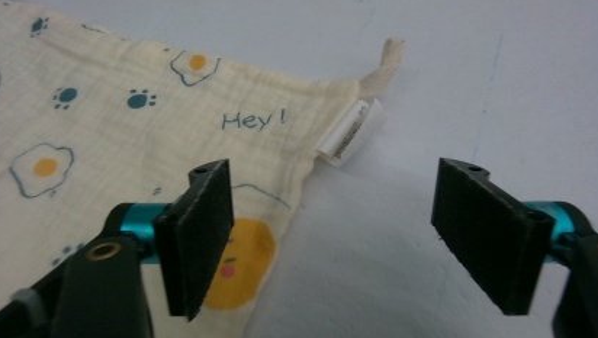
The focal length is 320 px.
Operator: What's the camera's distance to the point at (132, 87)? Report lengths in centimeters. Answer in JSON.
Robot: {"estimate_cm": 17.6}
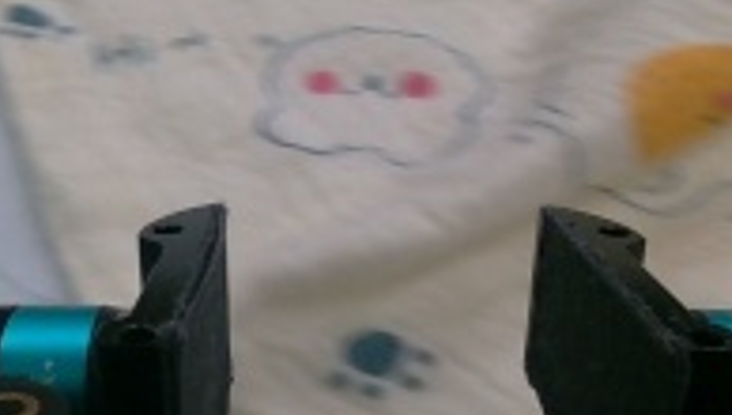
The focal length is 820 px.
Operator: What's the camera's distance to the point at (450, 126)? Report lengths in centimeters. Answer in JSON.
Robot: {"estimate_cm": 19.6}
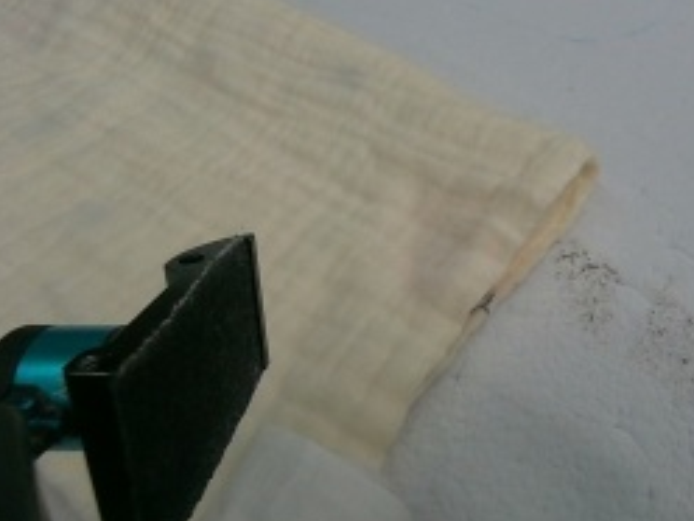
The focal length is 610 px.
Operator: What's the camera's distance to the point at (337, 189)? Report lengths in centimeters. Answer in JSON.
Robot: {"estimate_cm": 18.2}
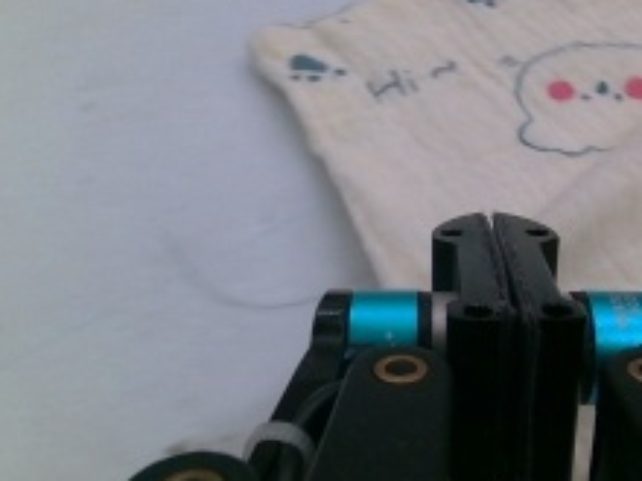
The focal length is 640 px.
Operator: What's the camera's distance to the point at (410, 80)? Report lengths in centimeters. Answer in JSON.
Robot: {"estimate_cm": 18.6}
